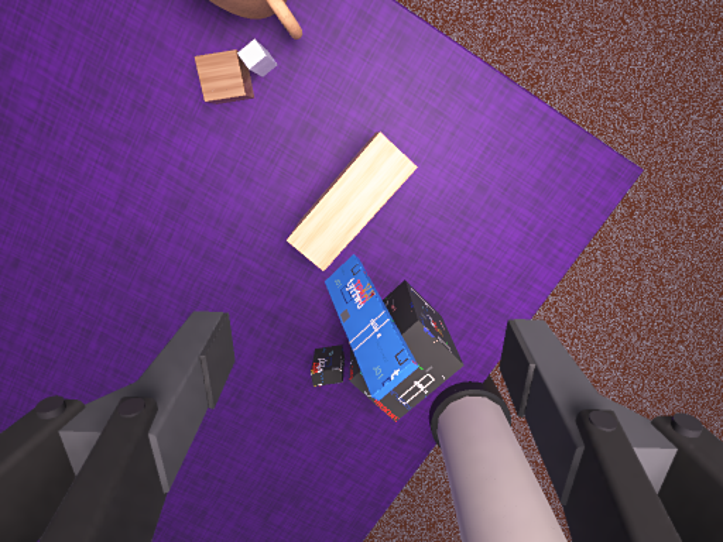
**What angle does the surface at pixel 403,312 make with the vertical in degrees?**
0°

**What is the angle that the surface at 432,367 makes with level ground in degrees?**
0°

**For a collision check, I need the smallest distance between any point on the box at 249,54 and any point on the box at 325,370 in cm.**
27.8 cm

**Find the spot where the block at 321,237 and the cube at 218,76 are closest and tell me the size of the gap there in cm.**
10.5 cm

